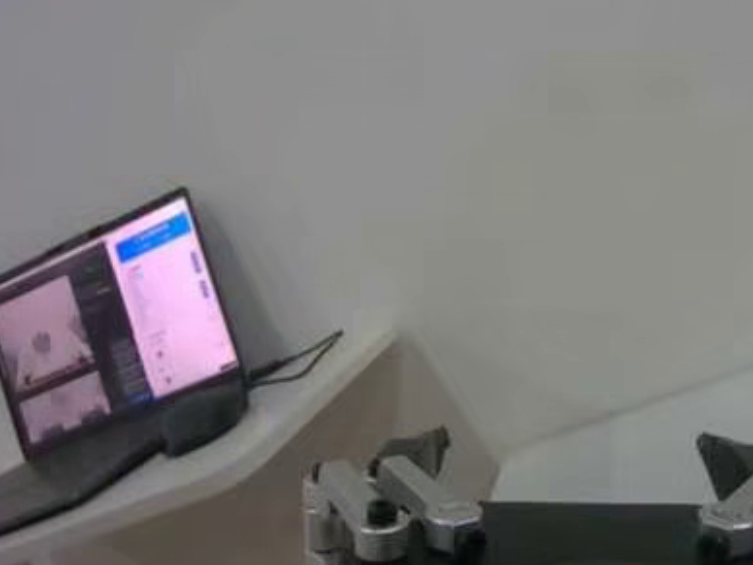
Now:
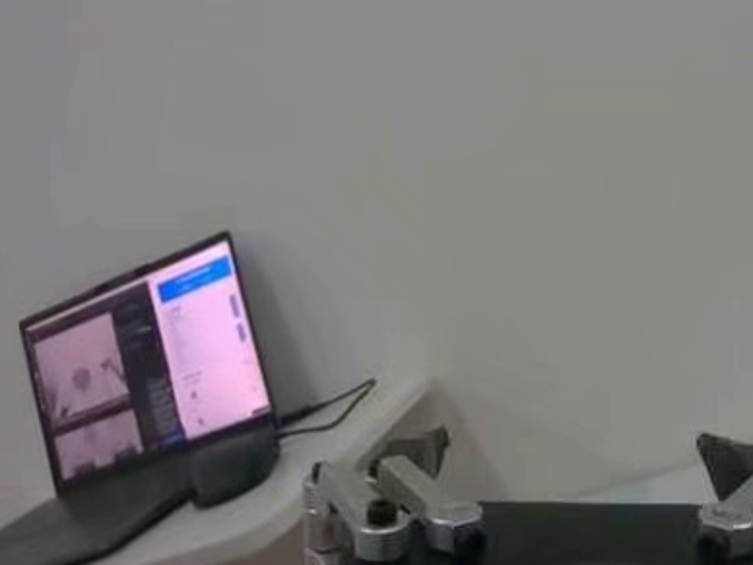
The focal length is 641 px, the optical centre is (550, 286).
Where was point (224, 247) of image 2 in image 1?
[181, 204]
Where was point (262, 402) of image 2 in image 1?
[230, 358]
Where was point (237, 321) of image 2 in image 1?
[199, 277]
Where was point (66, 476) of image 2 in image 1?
[34, 440]
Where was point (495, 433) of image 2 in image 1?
[464, 380]
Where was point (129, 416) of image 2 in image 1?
[94, 378]
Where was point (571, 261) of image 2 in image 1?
[532, 205]
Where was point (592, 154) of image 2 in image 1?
[549, 97]
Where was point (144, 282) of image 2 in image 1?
[101, 242]
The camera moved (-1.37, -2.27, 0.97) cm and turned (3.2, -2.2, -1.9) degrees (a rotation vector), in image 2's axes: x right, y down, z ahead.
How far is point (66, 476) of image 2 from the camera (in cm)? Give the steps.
In image 1: (34, 440)
Lens distortion: too large to triangulate
Estimated depth ≈ 80.7 cm
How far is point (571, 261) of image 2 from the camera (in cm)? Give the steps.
In image 1: (532, 205)
Lens distortion: small
Corrected for the turn = (532, 205) rotated by (-3.2, 2.2, 1.9) degrees = (559, 241)
Disparity in y = 241 − 261 = -20 px
Pixels from centre = 241 − 286 = -45 px
Depth = (focal length × move down − pixels from centre × move ahead) / disparity = (641 × (-2.27) − (-45) × 0.97) / (-20) = (-1455.07 − (-43.65)) / (-20) = -1411.42 / (-20) = 70.6 cm
